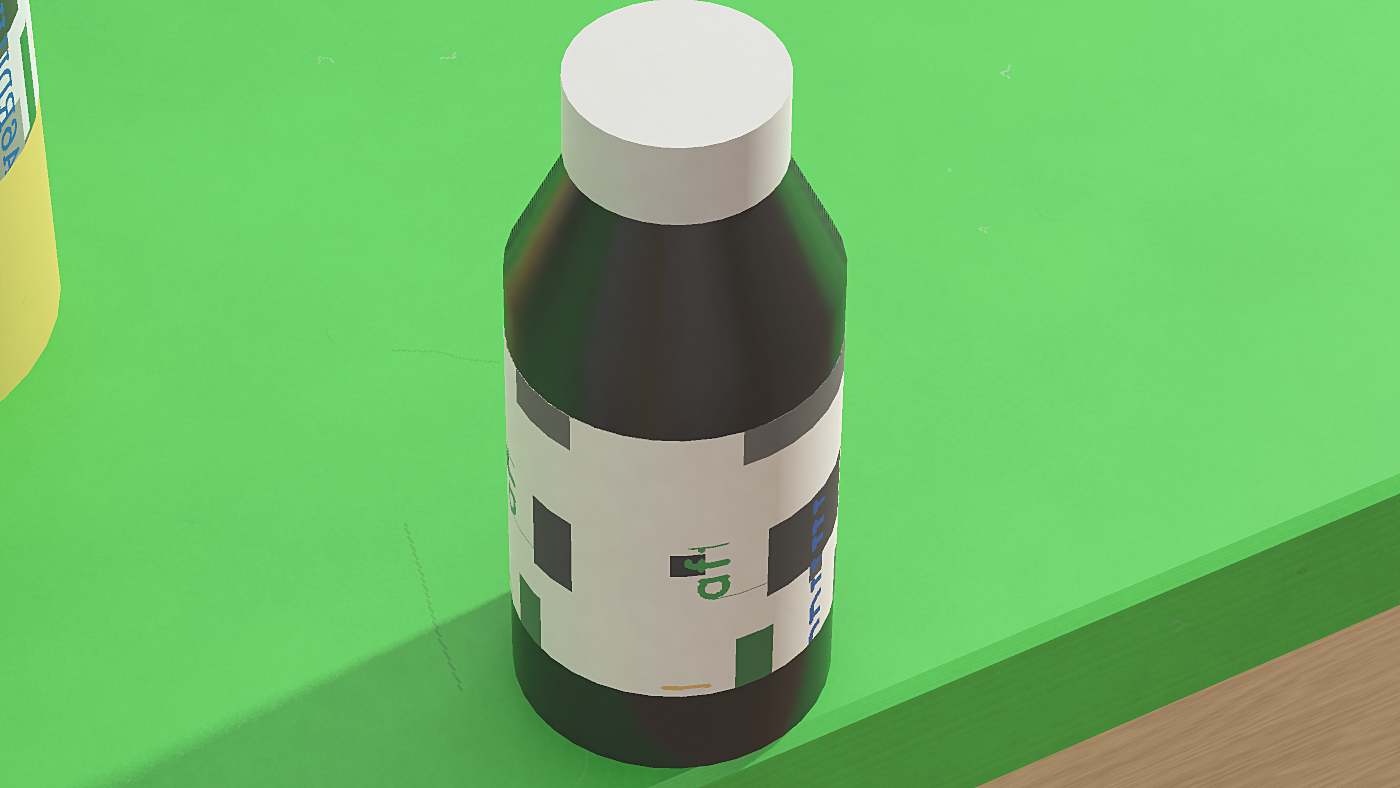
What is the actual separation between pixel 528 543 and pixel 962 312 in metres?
0.112

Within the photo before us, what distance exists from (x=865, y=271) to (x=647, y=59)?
13.9 centimetres

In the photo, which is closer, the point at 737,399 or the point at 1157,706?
the point at 737,399

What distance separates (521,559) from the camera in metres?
0.655

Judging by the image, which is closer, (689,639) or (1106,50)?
(689,639)

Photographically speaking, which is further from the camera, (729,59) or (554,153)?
(554,153)

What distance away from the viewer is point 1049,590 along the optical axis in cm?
69.1

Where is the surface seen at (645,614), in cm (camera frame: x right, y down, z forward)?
(-0.7, 3.0, 64.3)

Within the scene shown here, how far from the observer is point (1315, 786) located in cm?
191.1

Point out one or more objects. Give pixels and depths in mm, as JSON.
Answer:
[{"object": "bottle", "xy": [674, 398], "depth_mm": 615}]

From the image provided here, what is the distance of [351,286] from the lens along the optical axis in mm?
737

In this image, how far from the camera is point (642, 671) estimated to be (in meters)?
0.651

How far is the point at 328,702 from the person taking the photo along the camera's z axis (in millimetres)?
673

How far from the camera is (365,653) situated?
2.231 feet

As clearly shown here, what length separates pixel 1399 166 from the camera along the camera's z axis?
2.495 ft

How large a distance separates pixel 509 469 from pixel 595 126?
0.069 m

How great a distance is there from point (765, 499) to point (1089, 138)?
154mm

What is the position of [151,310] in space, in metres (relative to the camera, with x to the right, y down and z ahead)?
(-0.085, -0.013, 0.733)
